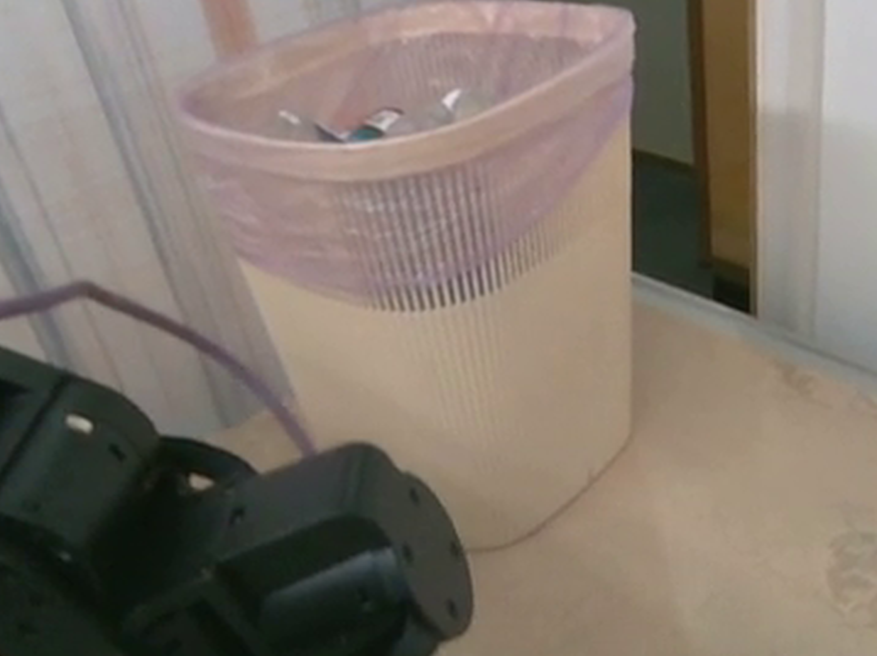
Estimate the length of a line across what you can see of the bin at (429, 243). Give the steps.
True size ~ 24.6 cm
Edge pixels: (241, 274), (628, 274)
Apparent size = 628 - 241 = 387 px
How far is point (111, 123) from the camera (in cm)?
75.3
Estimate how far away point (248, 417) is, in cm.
92.6
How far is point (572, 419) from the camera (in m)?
0.63
